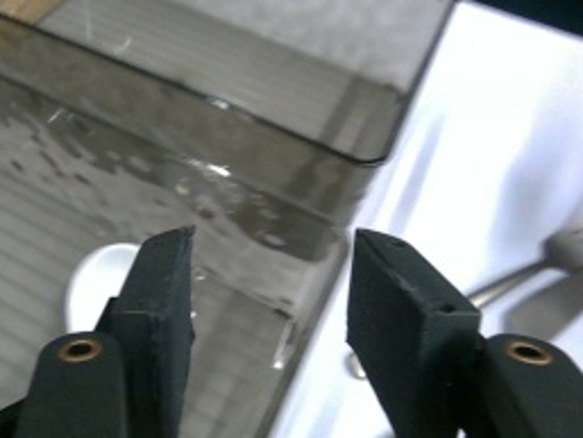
Where along the depth axis is the spot at pixel column 520, row 291, counting from the camera?
Answer:
About 26 cm
I want to know how far the spot at pixel column 234, row 259 is from the spot at pixel column 520, row 291.
Answer:
About 15 cm
How much extra depth does the spot at pixel column 529, row 248 have over the spot at pixel column 234, row 259?
Answer:
About 6 cm
Do you think the spot at pixel column 470, row 35 or the spot at pixel column 500, row 316 is closer to the camera?
Answer:
The spot at pixel column 500, row 316
Judging by depth only, is the spot at pixel column 232, row 132 nearer to the viewer than the spot at pixel column 454, row 173? Return a boolean.
Answer:
True
